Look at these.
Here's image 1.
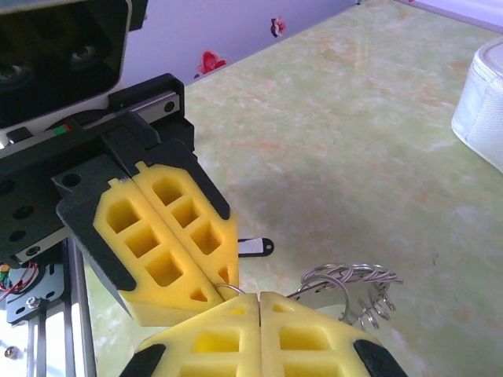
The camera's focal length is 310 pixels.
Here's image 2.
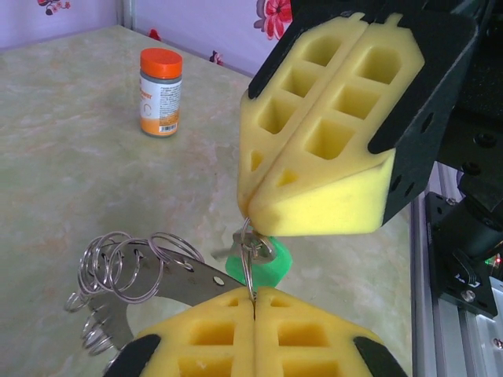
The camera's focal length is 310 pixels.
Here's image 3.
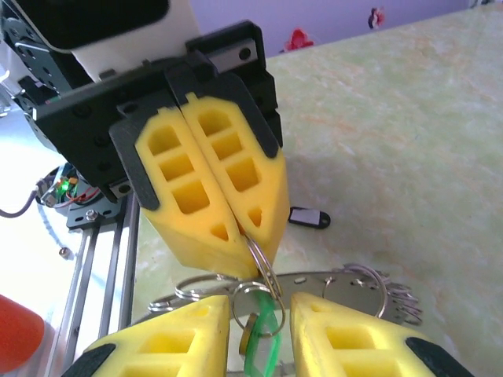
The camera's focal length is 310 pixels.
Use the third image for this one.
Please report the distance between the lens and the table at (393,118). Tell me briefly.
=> About 0.414m from the camera.
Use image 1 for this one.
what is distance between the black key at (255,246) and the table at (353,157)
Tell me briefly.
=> Best guess: 0.171m.
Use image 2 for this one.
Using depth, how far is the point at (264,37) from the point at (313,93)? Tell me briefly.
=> I'd say 0.655m.
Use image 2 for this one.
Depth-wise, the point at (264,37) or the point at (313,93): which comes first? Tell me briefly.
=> The point at (313,93), by the look of it.
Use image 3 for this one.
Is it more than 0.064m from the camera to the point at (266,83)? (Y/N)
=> Y
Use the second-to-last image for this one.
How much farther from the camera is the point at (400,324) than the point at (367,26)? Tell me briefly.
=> Something like 0.223m.
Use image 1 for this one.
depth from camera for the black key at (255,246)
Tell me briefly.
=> Roughly 0.335m.
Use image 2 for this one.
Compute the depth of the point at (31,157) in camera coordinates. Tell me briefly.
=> The point at (31,157) sits about 0.358m away.
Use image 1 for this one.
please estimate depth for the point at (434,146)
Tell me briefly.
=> Somewhere near 0.372m.
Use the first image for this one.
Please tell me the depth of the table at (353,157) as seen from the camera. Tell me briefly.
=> 0.389m.
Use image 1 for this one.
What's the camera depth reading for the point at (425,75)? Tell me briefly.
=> It's 0.459m away.
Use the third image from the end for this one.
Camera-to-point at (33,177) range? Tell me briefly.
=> 0.106m, roughly.
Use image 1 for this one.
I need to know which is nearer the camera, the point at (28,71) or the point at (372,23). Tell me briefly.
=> The point at (28,71).
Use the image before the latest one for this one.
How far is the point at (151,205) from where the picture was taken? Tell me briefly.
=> Somewhere near 0.349m.
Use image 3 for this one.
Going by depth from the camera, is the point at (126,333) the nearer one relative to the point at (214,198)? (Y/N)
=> Y
